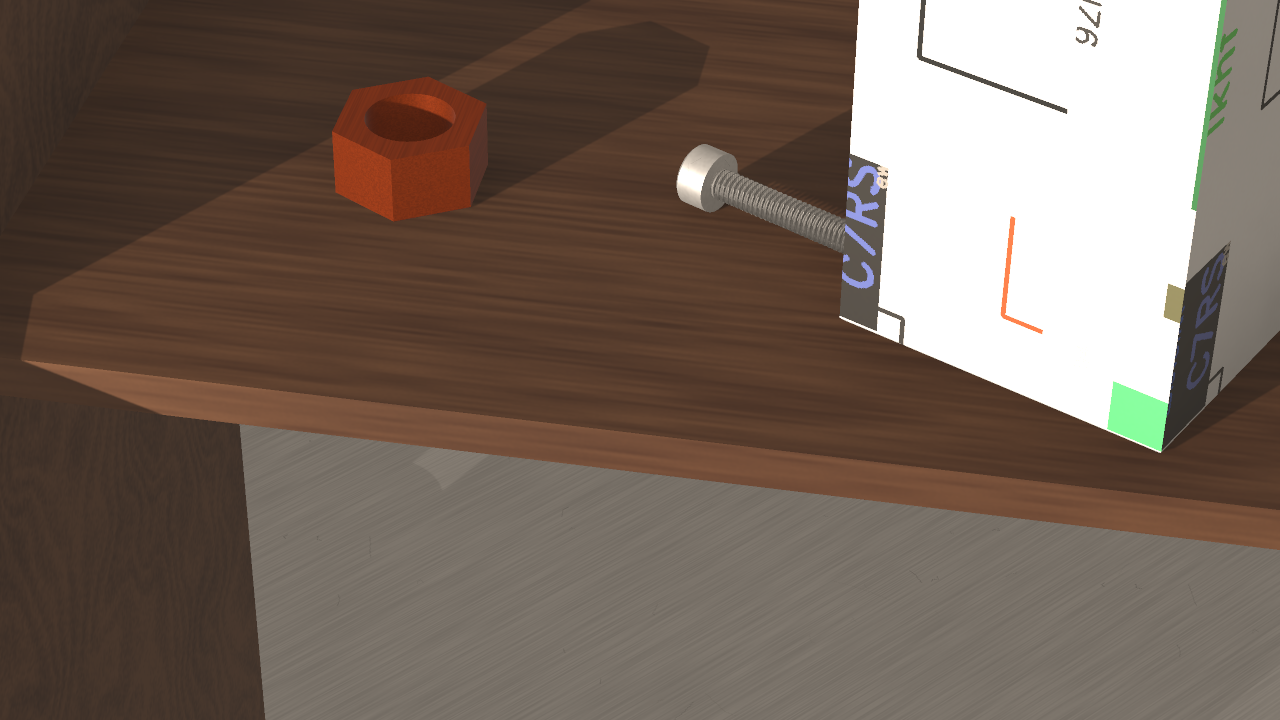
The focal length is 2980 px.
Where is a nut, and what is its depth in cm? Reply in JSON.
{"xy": [410, 148], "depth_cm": 54.0}
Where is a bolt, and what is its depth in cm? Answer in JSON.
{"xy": [723, 184], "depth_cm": 54.3}
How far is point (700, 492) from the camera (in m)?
0.918
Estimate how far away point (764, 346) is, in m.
0.516
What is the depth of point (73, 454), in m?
0.595
